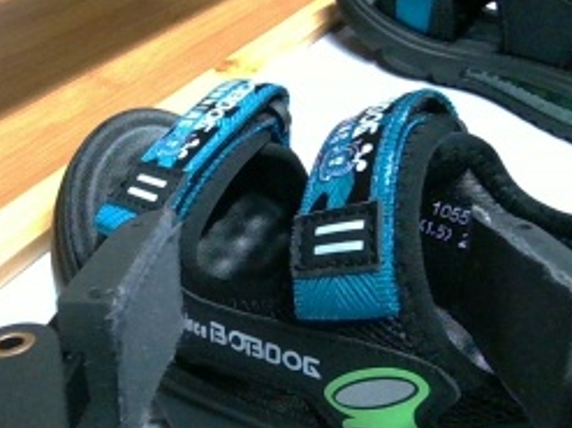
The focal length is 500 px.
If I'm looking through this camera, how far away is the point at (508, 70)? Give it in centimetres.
27.6 centimetres.
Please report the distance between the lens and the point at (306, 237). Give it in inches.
3.6 inches.
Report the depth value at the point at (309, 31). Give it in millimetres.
300 millimetres.
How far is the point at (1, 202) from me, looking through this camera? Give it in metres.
0.180 metres.
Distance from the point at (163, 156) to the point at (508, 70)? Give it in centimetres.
22.8 centimetres.
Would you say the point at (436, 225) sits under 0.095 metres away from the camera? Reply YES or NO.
NO.
